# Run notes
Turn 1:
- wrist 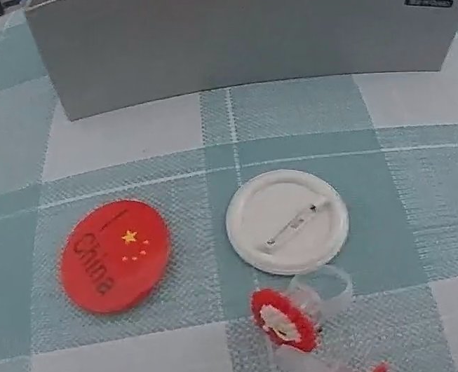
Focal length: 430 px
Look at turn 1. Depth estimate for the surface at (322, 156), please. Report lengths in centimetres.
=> 17.0 cm
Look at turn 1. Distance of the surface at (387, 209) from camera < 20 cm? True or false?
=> true
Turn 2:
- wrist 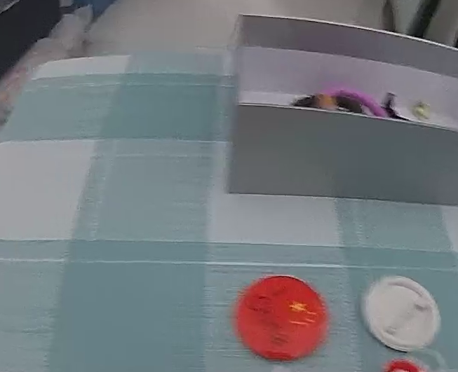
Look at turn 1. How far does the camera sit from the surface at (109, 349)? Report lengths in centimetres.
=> 13.2 cm
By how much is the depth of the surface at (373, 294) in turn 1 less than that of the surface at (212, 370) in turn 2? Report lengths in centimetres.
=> 4.5 cm
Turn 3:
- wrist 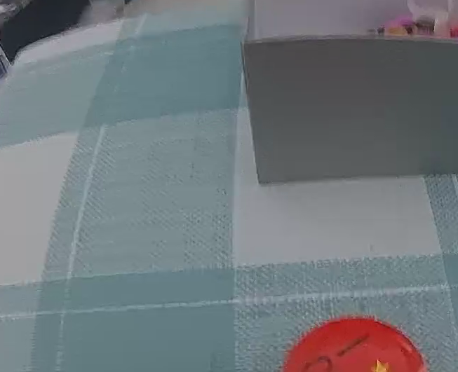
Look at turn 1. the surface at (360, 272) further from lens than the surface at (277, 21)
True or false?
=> false
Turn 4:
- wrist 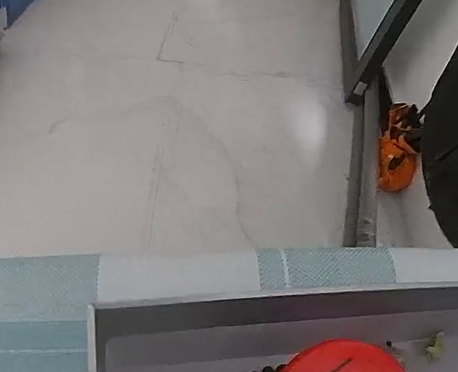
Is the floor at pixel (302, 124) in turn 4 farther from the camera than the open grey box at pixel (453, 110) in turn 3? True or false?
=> true
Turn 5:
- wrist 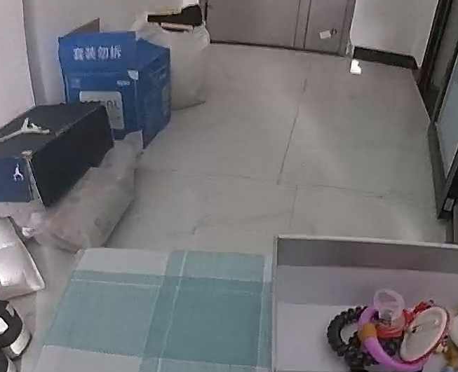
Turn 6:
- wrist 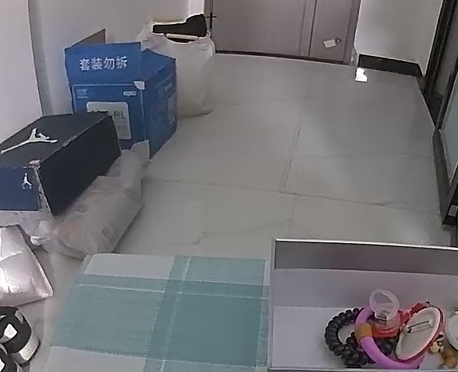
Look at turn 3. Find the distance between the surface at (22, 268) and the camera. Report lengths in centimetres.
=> 15.7 cm
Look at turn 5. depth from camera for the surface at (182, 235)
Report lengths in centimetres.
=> 102.7 cm
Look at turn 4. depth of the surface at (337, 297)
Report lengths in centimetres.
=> 12.6 cm
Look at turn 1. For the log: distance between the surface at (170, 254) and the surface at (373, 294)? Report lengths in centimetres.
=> 7.2 cm
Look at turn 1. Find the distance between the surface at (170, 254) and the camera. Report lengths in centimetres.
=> 15.0 cm
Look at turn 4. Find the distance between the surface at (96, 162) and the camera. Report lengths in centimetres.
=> 77.8 cm
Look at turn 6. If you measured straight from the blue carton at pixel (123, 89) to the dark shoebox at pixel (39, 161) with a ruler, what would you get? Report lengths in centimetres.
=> 47.8 cm
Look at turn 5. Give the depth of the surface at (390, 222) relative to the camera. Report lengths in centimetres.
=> 106.7 cm
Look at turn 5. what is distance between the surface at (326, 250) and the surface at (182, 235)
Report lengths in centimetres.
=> 78.8 cm
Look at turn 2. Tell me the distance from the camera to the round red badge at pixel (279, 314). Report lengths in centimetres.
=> 19.1 cm
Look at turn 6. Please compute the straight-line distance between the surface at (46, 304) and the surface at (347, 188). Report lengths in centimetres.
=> 87.6 cm
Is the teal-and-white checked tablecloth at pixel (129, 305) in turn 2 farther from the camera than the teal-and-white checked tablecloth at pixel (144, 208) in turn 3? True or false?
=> true
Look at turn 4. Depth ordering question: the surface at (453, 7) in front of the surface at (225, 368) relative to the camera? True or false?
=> false
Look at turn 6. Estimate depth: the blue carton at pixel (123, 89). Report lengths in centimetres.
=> 128.5 cm
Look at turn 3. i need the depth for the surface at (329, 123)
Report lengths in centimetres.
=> 13.4 cm
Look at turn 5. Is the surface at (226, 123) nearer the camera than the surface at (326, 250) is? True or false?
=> false
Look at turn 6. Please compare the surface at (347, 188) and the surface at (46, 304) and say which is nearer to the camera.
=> the surface at (46, 304)
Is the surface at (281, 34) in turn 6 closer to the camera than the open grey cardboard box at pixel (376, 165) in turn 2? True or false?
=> false
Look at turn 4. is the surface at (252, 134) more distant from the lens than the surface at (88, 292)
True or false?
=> true
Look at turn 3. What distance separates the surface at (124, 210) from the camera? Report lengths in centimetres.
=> 16.4 cm
